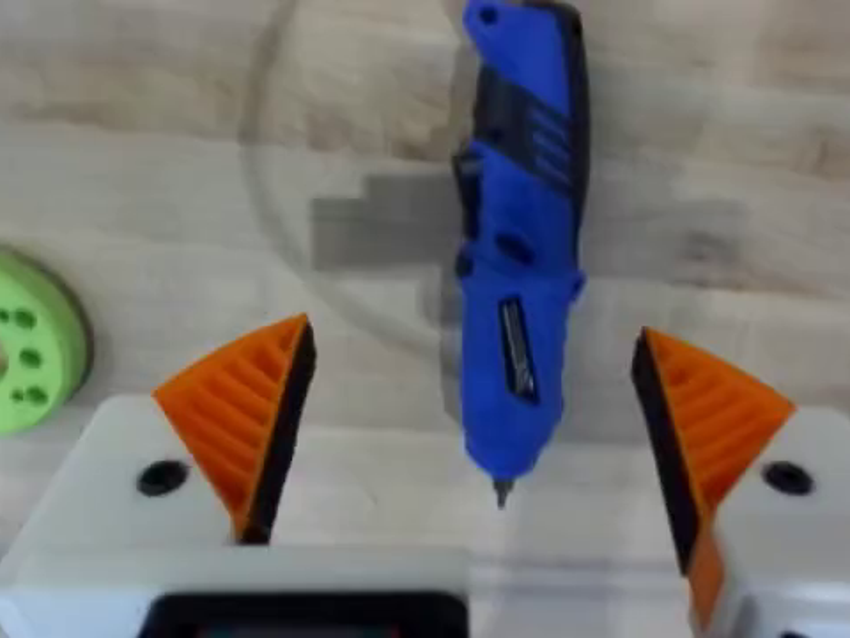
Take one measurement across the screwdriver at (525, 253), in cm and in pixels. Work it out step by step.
Real size ~ 4.8 cm
Edges: (459, 253), (578, 253)
Size in the image = 578 - 459 = 119 px
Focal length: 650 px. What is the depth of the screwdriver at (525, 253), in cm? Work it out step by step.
Depth = focal length * real size / size in the image = 650 * 4.8 / 119 = 26.2 cm
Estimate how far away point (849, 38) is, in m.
0.267
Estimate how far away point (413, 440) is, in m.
0.336
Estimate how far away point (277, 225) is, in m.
0.289
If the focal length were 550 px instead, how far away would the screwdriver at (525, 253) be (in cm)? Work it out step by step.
Depth = focal length * real size / size in the image = 550 * 4.8 / 119 = 22.2 cm
